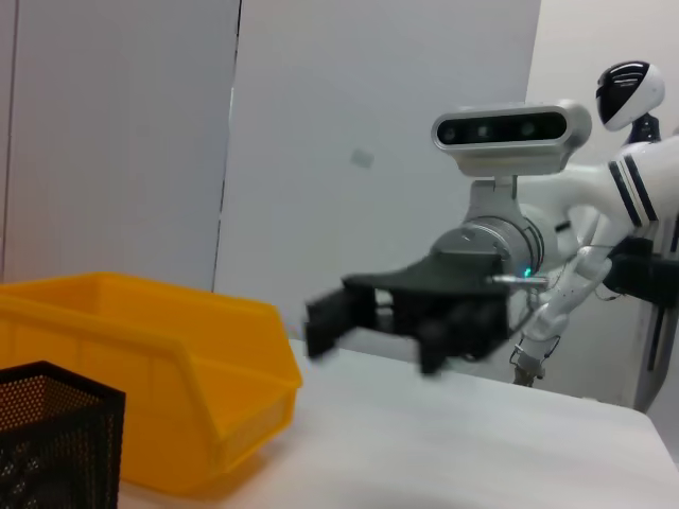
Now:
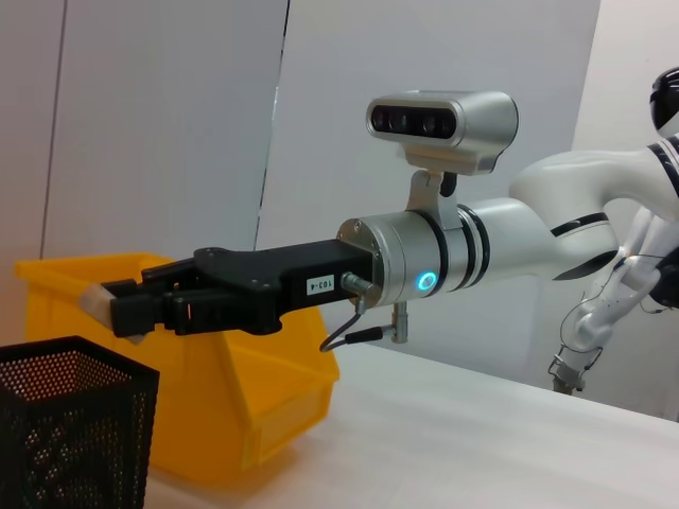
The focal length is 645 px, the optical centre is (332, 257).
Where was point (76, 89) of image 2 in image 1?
[30, 114]
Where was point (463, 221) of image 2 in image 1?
moved
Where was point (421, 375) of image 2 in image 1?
[383, 375]
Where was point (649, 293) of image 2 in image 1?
[603, 281]
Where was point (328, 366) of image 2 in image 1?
[291, 373]
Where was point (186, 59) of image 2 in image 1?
[138, 78]
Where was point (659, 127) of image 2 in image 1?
[605, 122]
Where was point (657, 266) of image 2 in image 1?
[608, 256]
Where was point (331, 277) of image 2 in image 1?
moved
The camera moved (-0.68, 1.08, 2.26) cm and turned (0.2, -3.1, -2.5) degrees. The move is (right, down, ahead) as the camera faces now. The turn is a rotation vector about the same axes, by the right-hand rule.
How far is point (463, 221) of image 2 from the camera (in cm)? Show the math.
Same point in image 1: it moved, so can't triangulate
Estimated depth ≈ 43.0 cm
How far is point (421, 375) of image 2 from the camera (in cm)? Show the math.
Same point in image 1: (383, 375)
Lens distortion: small
Corrected for the turn = (383, 375) rotated by (-0.2, 3.1, 2.5) degrees = (413, 381)
Disparity in x = 413 − 421 = -8 px, too small to triangulate
Estimated depth ≈ 78.2 cm
